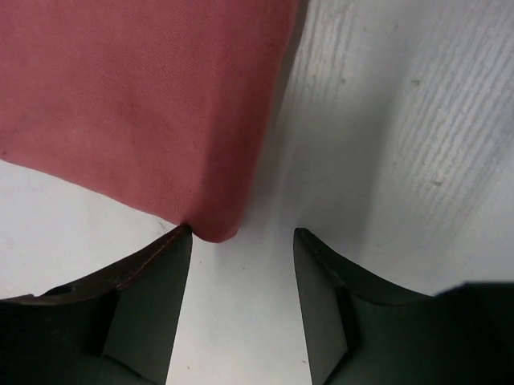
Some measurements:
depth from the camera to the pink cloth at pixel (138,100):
13.8 cm.
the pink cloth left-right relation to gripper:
Left.
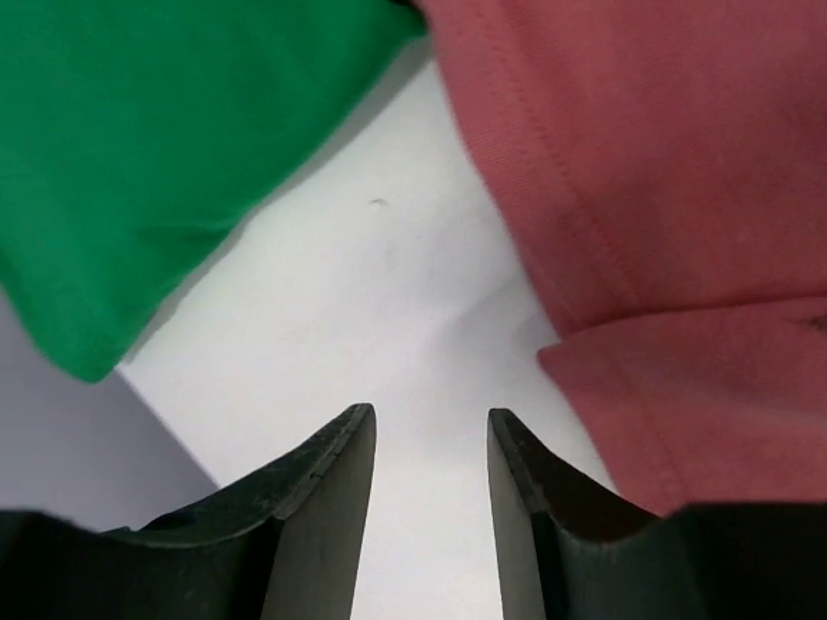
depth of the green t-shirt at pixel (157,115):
14.8 cm.
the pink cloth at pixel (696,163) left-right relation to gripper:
Right.
